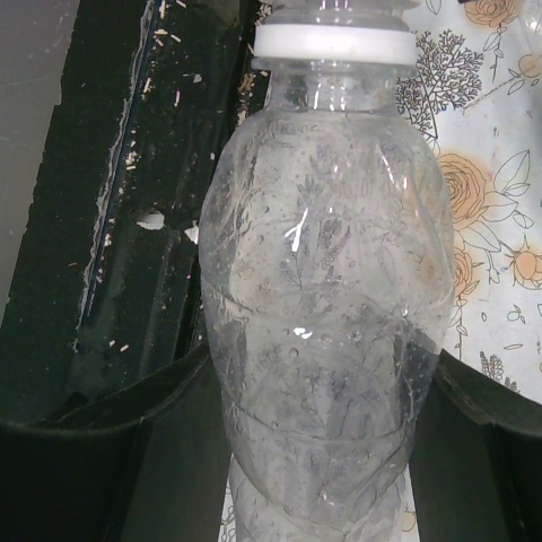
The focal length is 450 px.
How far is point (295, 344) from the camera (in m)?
0.078
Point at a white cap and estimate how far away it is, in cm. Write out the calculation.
Pixel: (296, 42)
Endpoints: (256, 39), (416, 48)
Apparent span = √((416 − 256)² + (48 − 39)²) = 160 px
Physical span ≈ 2.9 cm
Distance from the camera = focal length × physical span / apparent span = 450 × 2.9 / 160 = 8.2 cm
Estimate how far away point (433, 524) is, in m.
0.100
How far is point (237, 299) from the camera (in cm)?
8.2
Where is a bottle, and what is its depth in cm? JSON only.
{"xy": [326, 256], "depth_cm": 7.5}
